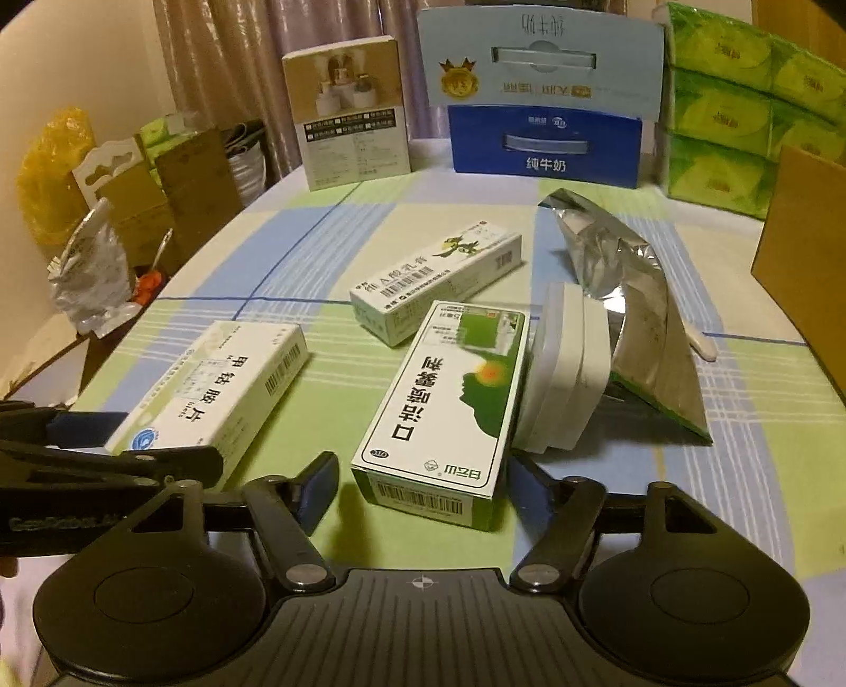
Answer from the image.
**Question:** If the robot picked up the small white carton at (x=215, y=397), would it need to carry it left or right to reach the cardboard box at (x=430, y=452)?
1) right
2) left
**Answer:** 1

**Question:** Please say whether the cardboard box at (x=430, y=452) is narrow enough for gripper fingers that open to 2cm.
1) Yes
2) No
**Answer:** 2

